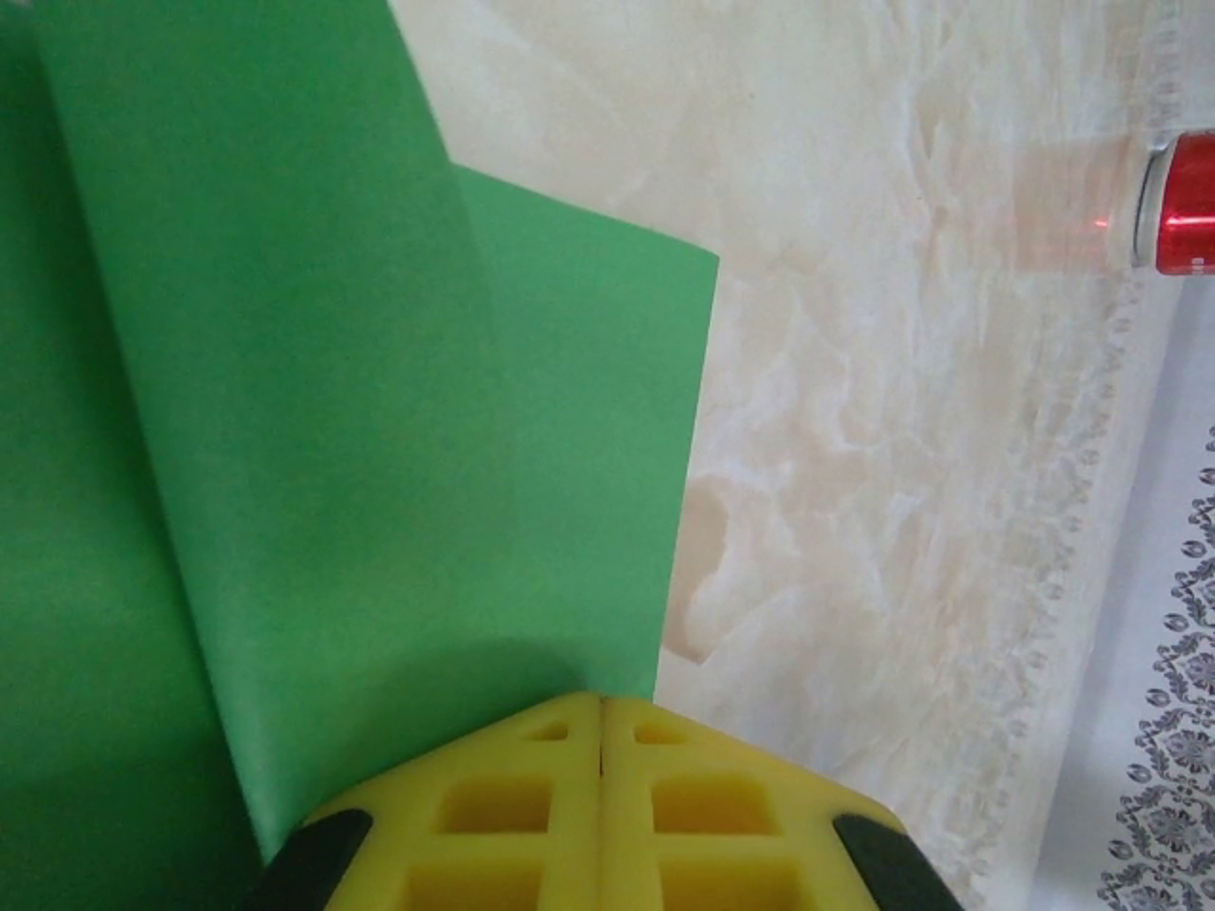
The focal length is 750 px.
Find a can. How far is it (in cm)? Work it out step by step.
Position in the image: (1177, 200)
Edges: (1173, 141), (1173, 274)
Apparent size = 274 - 141 = 133 px
True size: about 6.1 cm
Distance from the camera = focal length * true size / apparent size = 750 * 6.1 / 133 = 34.4 cm
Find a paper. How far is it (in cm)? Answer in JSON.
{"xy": [285, 475], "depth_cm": 6.0}
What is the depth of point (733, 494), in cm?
11.6
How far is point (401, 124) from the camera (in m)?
0.062
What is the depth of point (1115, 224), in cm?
31.6
